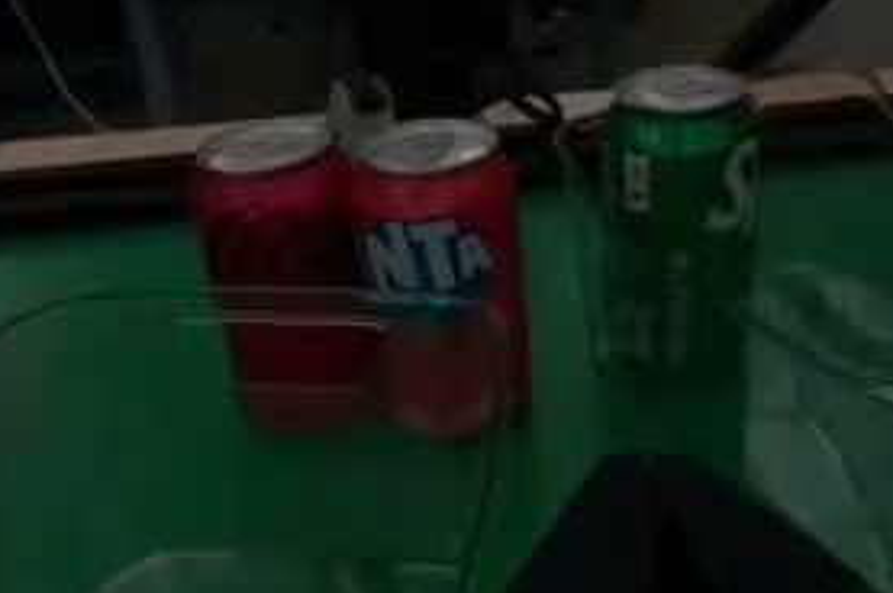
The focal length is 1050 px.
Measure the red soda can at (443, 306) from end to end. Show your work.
Physical size ~ 13.1 cm
Edges: (426, 119), (456, 434)
Size in pixels = sqrt((456 - 426)**2 + (434 - 119)**2) = 316 px
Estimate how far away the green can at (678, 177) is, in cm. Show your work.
Physical size ~ 13.2 cm
Edges: (678, 69), (678, 369)
Size in pixels = 369 - 69 = 300 px
Depth = focal length * physical size / size in pixels = 1050 * 13.2 / 300 = 46.2 cm
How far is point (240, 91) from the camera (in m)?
3.09
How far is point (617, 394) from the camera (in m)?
0.47
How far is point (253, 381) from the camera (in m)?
0.44
